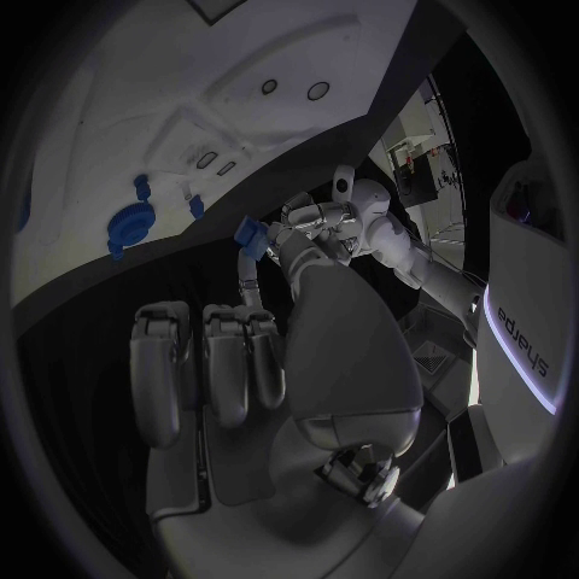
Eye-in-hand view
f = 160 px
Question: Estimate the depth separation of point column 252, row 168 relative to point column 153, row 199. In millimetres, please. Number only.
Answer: 81

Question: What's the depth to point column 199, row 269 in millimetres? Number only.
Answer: 671

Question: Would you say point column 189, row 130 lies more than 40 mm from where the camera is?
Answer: yep

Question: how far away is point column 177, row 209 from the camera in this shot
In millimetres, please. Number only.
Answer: 200

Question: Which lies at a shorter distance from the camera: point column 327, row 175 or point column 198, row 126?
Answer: point column 198, row 126

